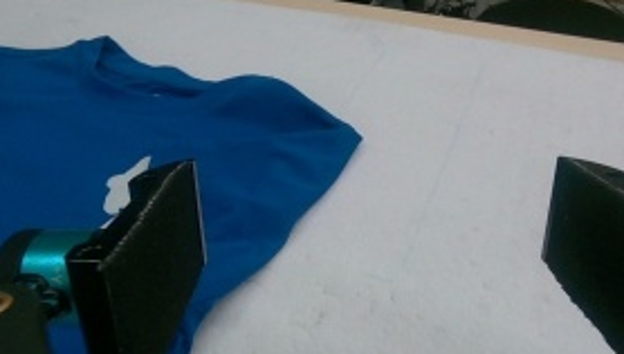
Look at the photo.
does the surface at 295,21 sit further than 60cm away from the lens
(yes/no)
no
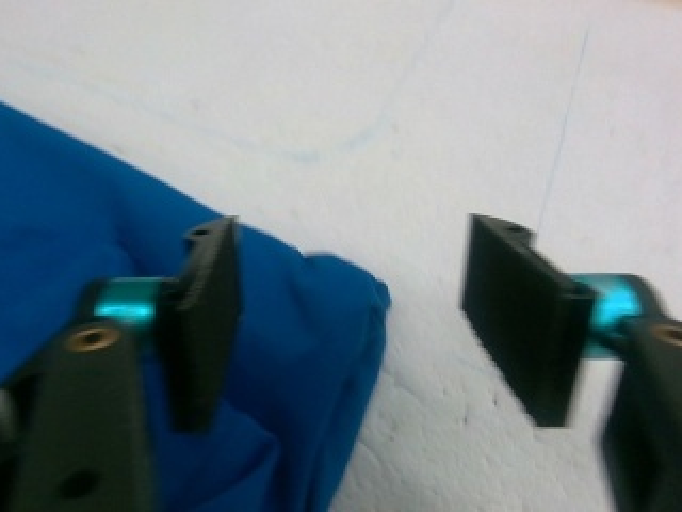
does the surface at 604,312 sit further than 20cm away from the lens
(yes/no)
no
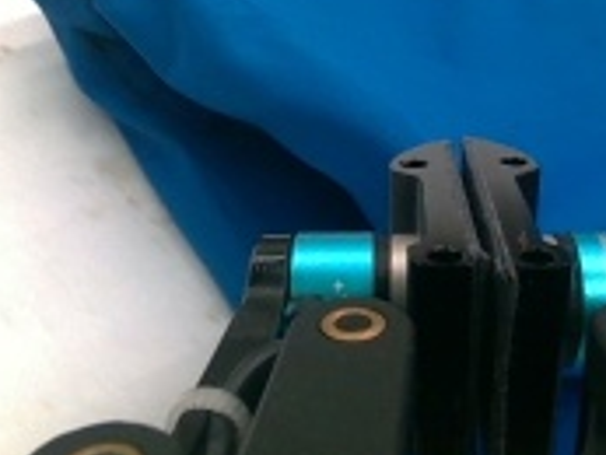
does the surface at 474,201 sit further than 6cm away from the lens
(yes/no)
yes
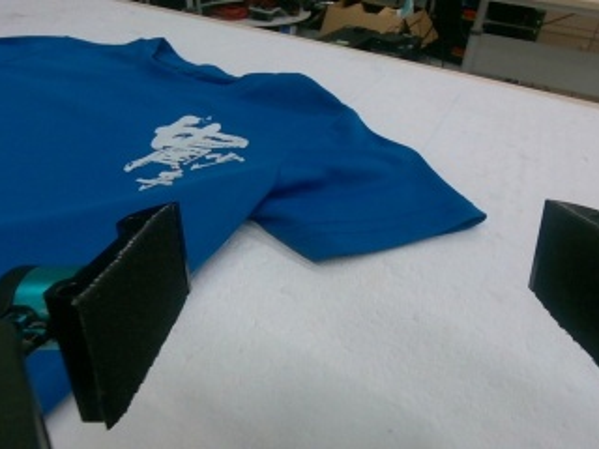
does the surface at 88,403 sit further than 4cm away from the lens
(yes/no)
yes
